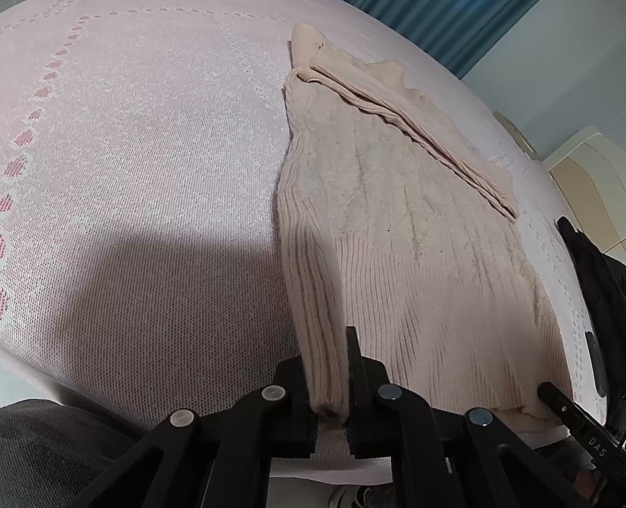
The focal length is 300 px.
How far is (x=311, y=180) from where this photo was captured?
0.172 meters

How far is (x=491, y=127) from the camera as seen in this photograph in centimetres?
86.0

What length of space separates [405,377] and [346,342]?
6.0 cm

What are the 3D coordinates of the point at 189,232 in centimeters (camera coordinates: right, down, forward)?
(-5.6, -1.0, 12.5)

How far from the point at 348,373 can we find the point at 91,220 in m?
0.121

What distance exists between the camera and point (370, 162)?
22.2 centimetres

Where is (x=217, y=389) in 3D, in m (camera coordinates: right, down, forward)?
(-0.036, 0.050, 0.097)

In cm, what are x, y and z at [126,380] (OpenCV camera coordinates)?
(-6.6, 4.4, 8.2)

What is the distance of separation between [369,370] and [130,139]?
0.165 m

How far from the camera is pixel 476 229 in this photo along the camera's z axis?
261 millimetres

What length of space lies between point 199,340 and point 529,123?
9.158 feet

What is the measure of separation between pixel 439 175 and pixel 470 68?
2178mm

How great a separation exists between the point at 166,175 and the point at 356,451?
0.471 feet

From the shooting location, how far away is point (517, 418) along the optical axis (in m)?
0.161

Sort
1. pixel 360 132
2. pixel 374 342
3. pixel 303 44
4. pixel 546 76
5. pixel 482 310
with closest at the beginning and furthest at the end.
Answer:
pixel 374 342
pixel 482 310
pixel 360 132
pixel 303 44
pixel 546 76

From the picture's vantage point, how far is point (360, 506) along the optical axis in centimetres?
40.0

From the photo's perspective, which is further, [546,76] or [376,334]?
[546,76]

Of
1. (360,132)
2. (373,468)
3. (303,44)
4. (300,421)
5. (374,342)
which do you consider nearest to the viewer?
(300,421)

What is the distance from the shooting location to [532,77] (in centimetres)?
152.5

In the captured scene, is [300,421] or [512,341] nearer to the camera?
[300,421]

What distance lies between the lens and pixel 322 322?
0.323ft

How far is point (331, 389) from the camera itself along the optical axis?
7.8cm

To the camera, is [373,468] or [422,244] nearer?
[373,468]
